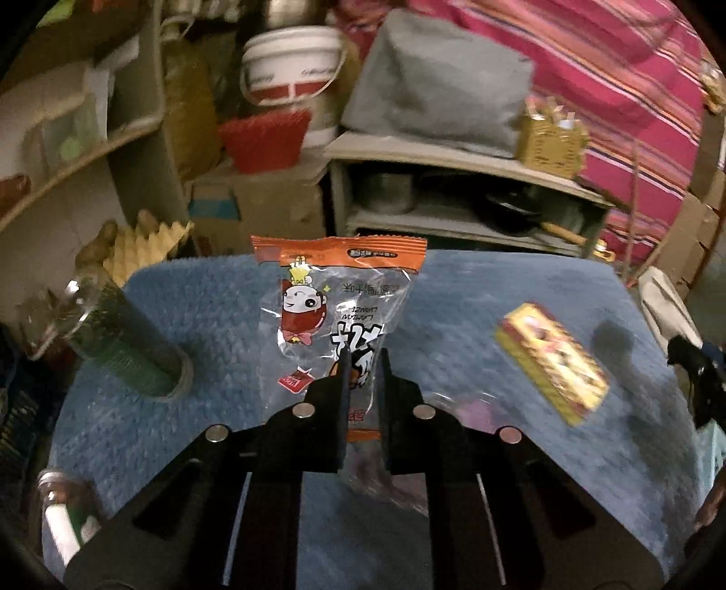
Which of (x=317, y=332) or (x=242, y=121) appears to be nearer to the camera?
(x=317, y=332)

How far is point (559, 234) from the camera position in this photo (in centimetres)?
55.2

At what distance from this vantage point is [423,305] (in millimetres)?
259

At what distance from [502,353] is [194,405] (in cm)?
26.7

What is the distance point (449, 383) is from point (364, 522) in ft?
0.40

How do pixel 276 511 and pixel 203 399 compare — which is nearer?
pixel 276 511

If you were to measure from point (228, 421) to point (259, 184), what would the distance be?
1.538 ft

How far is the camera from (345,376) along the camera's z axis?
0.10m

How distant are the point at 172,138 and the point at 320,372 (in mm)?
646

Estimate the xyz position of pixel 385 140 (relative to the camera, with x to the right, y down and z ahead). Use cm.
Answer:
(5.7, -37.8, 64.1)

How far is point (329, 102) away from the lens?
66.9cm

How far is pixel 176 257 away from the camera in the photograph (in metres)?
0.52

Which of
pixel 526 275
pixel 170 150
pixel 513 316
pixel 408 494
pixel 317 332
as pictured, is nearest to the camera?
pixel 317 332

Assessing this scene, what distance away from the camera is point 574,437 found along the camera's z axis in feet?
0.51

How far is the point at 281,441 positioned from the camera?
0.199ft

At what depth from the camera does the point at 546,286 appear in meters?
0.28

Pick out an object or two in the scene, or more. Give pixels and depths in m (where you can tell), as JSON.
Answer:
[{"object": "blue-covered worktop", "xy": [227, 327], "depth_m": 0.242}, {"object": "clear snack wrapper", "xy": [338, 313]}, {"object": "green-filled jar", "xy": [127, 350], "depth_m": 0.132}, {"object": "yellow box", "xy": [551, 363], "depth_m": 0.191}]

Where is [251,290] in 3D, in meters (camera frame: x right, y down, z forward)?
(-0.114, 0.001, 0.271)
